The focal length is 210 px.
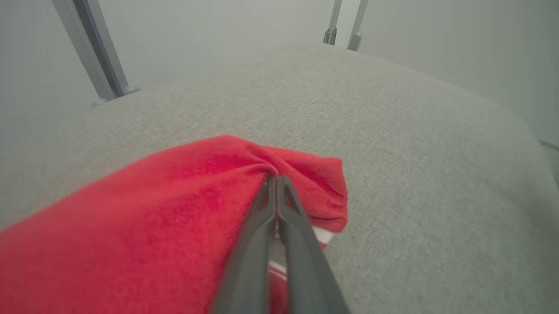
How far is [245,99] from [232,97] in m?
0.02

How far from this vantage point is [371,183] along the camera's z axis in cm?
16.8

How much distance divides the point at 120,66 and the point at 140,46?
0.212 feet

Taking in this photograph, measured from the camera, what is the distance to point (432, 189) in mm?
176

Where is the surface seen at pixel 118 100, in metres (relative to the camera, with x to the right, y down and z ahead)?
(-0.173, -0.071, 0.224)

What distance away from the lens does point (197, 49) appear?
58.4 cm

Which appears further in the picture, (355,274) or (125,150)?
(125,150)

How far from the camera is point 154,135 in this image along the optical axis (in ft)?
0.59

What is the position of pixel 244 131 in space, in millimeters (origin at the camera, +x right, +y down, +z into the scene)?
(-32, -32, 195)

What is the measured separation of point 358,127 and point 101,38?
1.721 ft

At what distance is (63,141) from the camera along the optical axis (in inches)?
6.71

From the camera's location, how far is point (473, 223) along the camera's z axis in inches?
6.32

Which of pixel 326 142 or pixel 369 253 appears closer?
pixel 369 253

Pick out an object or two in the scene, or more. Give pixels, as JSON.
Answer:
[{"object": "white-striped hem", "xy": [322, 236]}, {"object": "red garment", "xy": [144, 226]}]

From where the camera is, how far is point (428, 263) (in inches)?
5.16

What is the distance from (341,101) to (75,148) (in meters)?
0.26

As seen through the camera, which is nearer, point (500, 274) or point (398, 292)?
point (398, 292)

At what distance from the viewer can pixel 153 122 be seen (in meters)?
0.20
